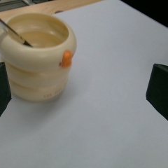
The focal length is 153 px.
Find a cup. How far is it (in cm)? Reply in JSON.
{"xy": [37, 59], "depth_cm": 16.7}
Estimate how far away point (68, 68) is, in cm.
21.4
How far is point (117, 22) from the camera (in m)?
0.45
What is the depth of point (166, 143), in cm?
23.6
